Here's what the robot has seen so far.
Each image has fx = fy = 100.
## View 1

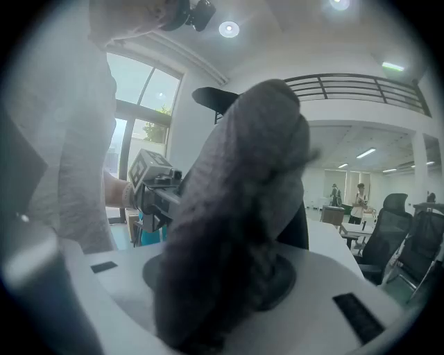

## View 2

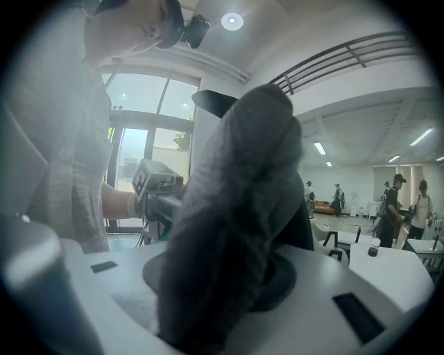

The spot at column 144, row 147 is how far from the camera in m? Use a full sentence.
Looking through the camera, the spot at column 144, row 147 is about 1.94 m away.
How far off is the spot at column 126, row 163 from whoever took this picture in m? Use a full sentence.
Relative to the camera, the spot at column 126, row 163 sits at a depth of 1.75 m.
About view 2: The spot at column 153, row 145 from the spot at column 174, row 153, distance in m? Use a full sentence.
A straight line from the spot at column 153, row 145 to the spot at column 174, row 153 would be 0.52 m long.
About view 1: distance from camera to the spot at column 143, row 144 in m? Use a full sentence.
The spot at column 143, row 144 appears at a camera distance of 2.07 m.
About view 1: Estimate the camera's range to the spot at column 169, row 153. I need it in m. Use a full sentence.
The camera's distance to the spot at column 169, row 153 comes out to 2.37 m.
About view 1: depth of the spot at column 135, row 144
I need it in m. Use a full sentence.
The camera's distance to the spot at column 135, row 144 comes out to 1.92 m.
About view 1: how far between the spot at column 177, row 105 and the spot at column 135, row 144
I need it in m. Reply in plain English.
Straight-line distance, the spot at column 177, row 105 to the spot at column 135, row 144: 1.50 m.
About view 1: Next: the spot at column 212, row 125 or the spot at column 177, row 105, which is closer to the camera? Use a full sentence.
Of the spot at column 177, row 105 and the spot at column 212, row 125, the one nearer the lens is the spot at column 177, row 105.
